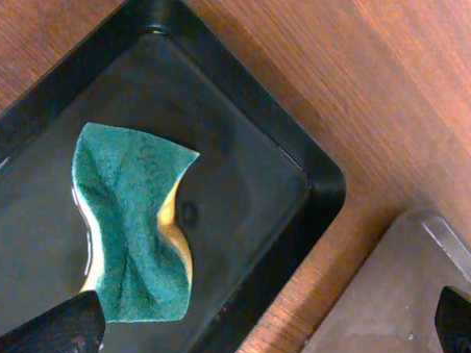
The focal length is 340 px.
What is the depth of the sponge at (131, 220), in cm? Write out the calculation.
Physical size: about 11.5 cm
Opposite edges: (127, 321), (136, 130)
Apparent size = sqrt((136 - 127)^2 + (321 - 130)^2) = 191 px
Depth = focal length * physical size / apparent size = 340 * 11.5 / 191 = 20.5 cm
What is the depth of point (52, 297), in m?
0.21
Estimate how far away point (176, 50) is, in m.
0.24
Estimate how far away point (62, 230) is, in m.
0.21
